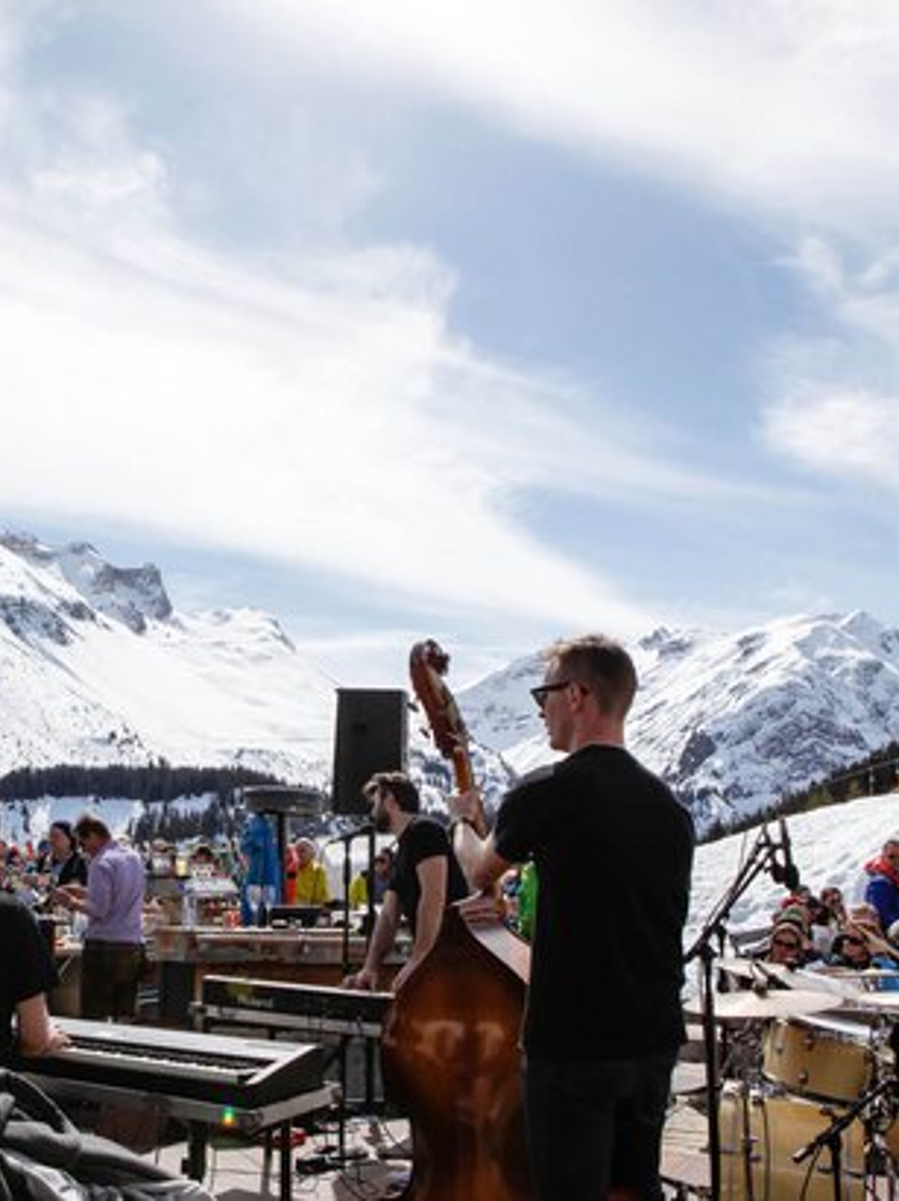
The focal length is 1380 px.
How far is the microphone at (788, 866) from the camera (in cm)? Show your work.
Opposite edges: (778, 820), (795, 892)
True span parallel to the image plane: about 29.4 cm
Span in pixels = sqrt((795 - 778)^2 + (892 - 820)^2) = 74 px
Depth = focal length * true span / span in pixels = 1380 * 29.4 / 74 = 548.3 cm
